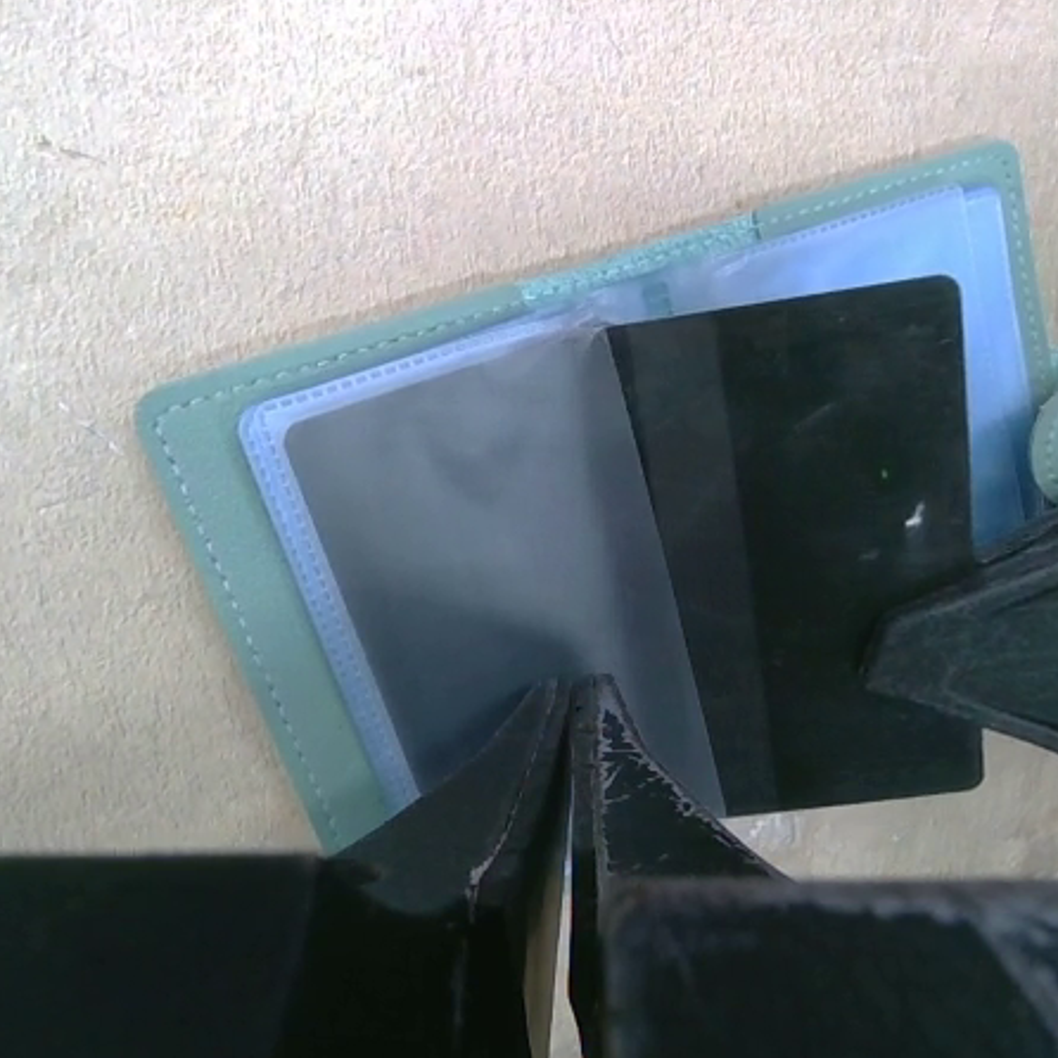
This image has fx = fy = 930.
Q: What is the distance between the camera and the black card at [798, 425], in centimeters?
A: Roughly 14.2 cm from the viewpoint.
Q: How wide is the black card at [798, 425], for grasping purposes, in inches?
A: It's about 1.9 in across.
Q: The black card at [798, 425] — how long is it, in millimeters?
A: I'd say 87 mm.
